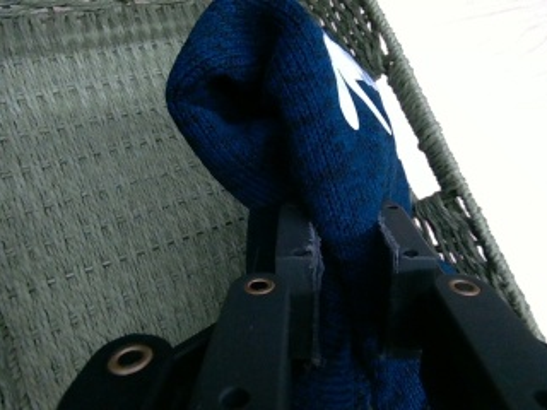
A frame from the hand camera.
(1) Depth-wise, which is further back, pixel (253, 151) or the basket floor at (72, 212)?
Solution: The basket floor at (72, 212).
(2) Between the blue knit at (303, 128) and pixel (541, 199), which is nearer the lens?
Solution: The blue knit at (303, 128).
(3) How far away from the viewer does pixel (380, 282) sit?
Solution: ~8.5 centimeters.
